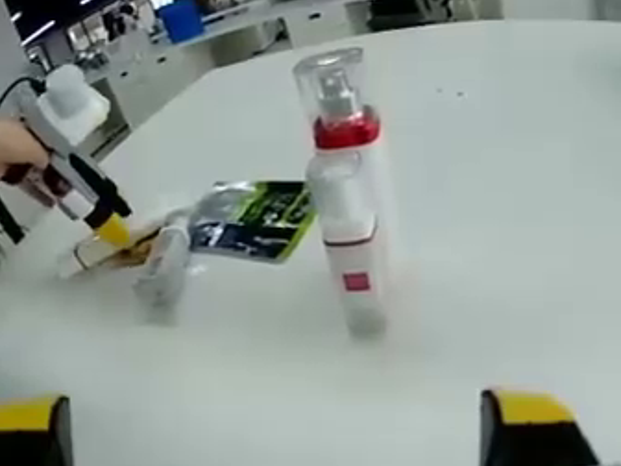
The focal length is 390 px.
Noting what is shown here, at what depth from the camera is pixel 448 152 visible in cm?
40.3

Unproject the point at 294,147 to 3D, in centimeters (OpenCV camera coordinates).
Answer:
(-2.0, -11.5, 51.1)

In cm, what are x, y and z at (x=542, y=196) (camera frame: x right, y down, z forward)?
(21.2, -3.1, 30.8)

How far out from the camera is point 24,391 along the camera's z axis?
27.0 cm

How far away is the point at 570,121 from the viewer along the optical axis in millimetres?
391

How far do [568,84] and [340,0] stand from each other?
2032 millimetres

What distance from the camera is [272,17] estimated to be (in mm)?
2236

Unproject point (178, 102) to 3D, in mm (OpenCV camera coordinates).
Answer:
(-338, -339, 925)

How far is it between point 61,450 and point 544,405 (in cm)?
13.0

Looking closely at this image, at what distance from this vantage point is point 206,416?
0.23 m

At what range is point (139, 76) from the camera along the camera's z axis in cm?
260.5

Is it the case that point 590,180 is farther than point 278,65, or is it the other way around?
point 278,65

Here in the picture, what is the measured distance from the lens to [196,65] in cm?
262.0

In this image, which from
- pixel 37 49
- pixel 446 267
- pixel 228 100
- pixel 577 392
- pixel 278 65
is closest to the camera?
pixel 577 392

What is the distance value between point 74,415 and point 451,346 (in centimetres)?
28.5

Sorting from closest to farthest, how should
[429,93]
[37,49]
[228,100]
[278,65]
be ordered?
[429,93] → [228,100] → [278,65] → [37,49]

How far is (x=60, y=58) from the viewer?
429.5 centimetres

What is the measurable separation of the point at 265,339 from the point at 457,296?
0.14 metres

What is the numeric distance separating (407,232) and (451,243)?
4.1 cm

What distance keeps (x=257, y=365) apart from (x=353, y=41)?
963mm

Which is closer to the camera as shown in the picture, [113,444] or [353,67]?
[353,67]

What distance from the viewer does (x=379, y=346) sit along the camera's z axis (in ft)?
0.80

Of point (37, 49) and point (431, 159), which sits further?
point (37, 49)
